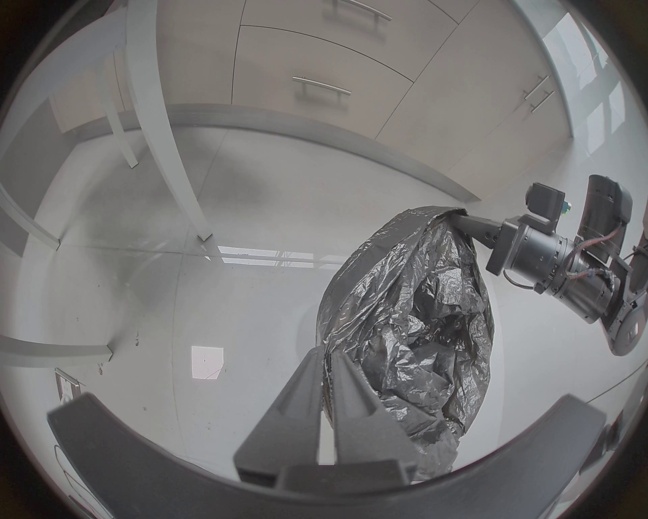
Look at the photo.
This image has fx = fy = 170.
| the spot at pixel (206,367) z-depth | 24.7 centimeters |
| Euclidean the spot at pixel (206,367)–the spot at pixel (179,143) | 61.7 centimeters |
| the spot at pixel (367,116) to the spot at pixel (460,235) dist | 47.7 centimeters |
| the spot at pixel (423,163) camera distance | 58.2 centimeters |
| the spot at pixel (412,190) depth (from camera) | 66.9 centimeters |
